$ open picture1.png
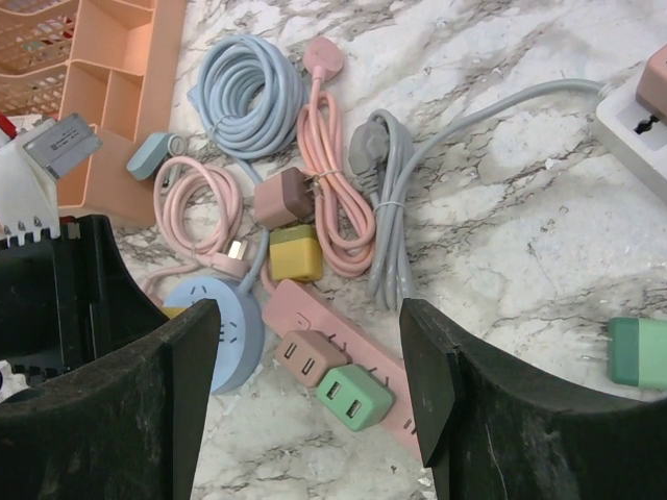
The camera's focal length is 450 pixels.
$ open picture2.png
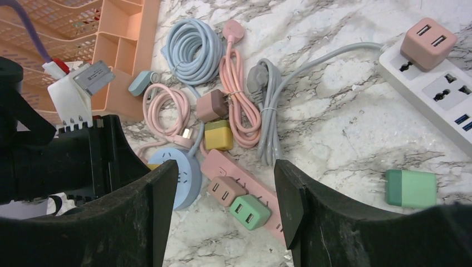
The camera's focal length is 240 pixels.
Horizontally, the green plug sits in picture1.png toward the right.
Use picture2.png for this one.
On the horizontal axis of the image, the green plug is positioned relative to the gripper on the right.
